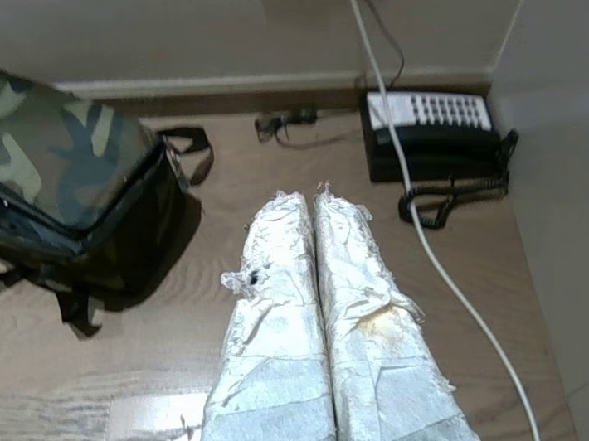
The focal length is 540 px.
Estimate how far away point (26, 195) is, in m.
0.680
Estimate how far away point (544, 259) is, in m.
0.733
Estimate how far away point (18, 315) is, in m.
0.786
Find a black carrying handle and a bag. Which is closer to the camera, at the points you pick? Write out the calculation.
Black carrying handle: pixel (193, 133), depth ≈ 91.5 cm
Bag: pixel (57, 182), depth ≈ 68.5 cm
Comparison: 68.5 < 91.5
Closer: bag
